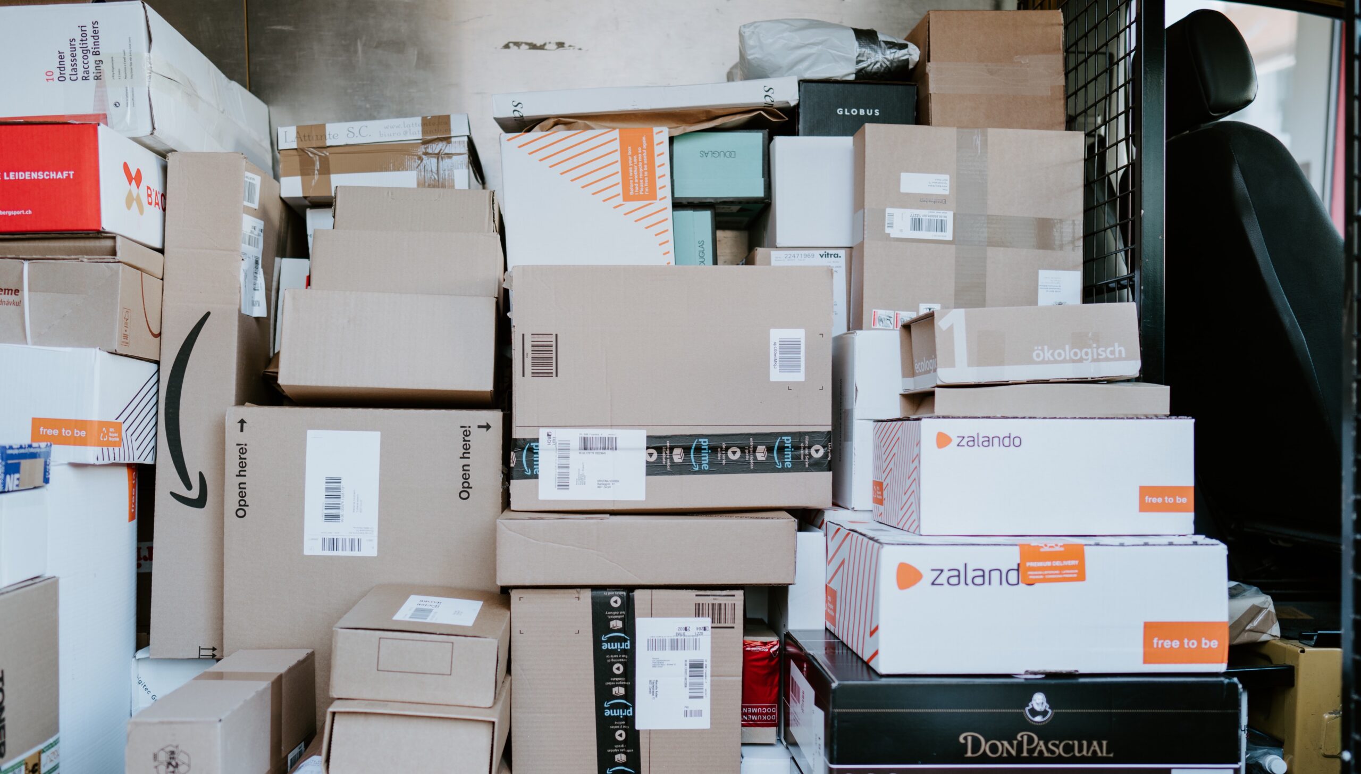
The black headrest appears at a camera distance of 1.167 m.
By my estimate, the mint green box at (720, 166) is 1.256 m from the camera.
The distance between the lens and the zalando box at (1025, 602) is 0.901 m.
The white plastic bag lies at roughly 1.276 m from the camera.
The surface at (238, 200) is at a depth of 1.124 m.
By my estimate, the surface at (1046, 149) is 1.179 m from the camera.
